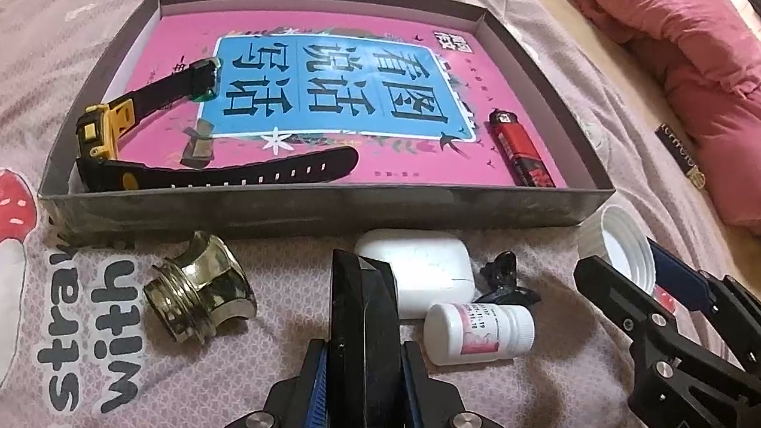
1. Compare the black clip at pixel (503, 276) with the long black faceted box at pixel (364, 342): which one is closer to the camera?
The long black faceted box.
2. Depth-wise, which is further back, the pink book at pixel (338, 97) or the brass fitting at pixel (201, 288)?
The pink book.
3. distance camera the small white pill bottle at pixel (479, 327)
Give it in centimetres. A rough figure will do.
14 centimetres.
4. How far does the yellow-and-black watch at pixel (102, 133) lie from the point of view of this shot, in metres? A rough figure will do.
0.12 metres.
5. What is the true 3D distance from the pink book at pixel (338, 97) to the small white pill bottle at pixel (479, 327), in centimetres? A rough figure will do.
15 centimetres.
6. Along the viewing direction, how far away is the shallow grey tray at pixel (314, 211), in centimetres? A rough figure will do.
15 centimetres.
